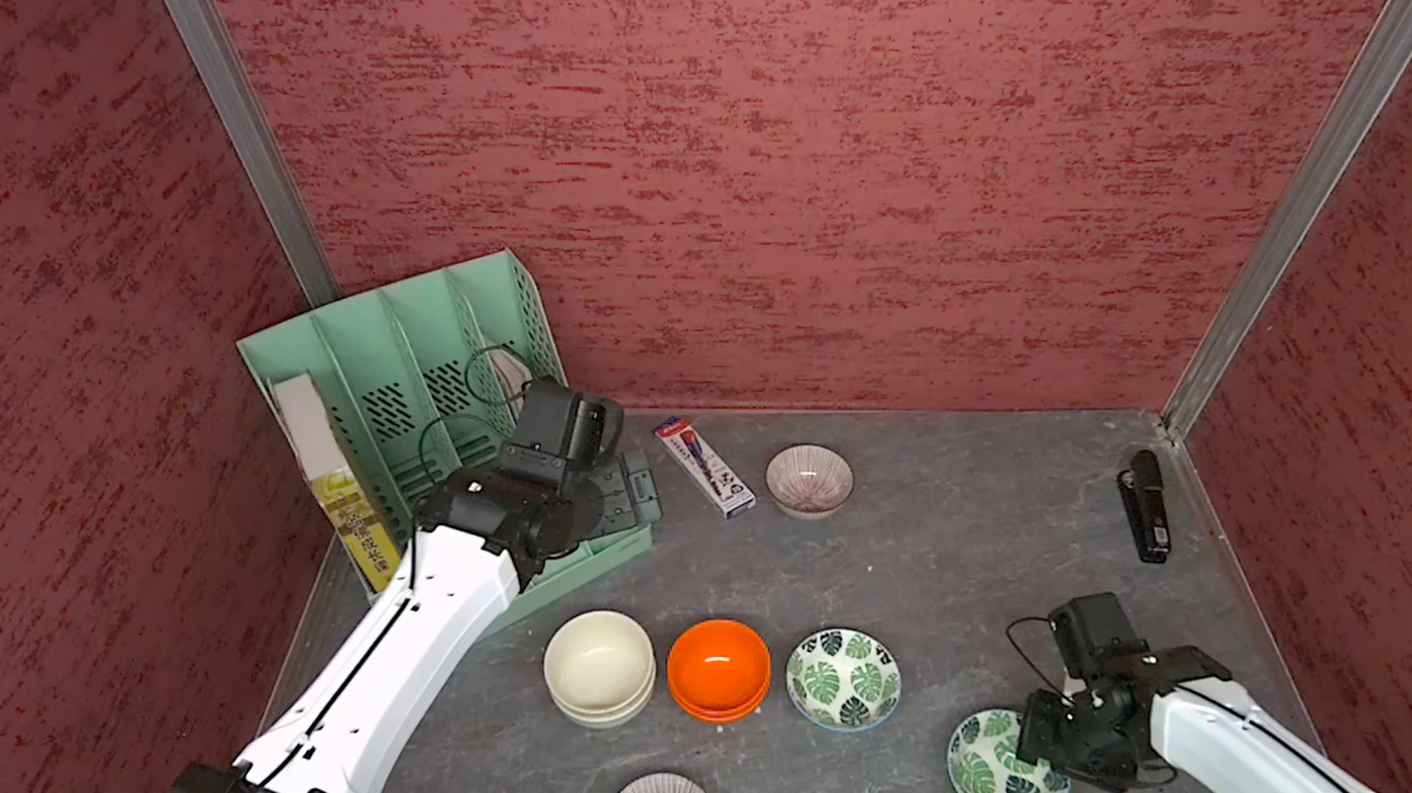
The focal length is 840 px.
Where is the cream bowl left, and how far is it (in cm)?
(601, 664), 92.7 cm
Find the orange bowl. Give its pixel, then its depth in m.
(718, 672), 0.928 m
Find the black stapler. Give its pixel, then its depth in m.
(1141, 489), 1.133 m
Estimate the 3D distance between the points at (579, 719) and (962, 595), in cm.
49.0
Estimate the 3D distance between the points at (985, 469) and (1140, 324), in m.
0.286
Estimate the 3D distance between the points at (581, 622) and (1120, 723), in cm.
53.6
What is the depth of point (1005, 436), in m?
1.216
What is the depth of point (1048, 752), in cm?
78.0
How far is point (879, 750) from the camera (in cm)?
91.6
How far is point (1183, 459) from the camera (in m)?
1.257
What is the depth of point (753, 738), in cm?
92.3
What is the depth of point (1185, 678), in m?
0.614
